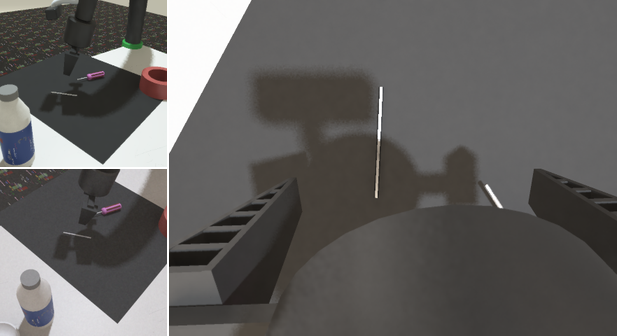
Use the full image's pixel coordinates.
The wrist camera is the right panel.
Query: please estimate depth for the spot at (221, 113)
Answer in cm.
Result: Approx. 20.8 centimeters.
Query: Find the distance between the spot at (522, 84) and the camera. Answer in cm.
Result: Approx. 20.6 centimeters.
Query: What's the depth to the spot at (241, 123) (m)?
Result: Approx. 0.209 meters.
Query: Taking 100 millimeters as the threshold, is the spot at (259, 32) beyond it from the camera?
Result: Yes.
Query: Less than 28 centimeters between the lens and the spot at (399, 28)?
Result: Yes.
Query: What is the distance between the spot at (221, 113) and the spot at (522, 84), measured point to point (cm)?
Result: Approx. 20.2 centimeters.
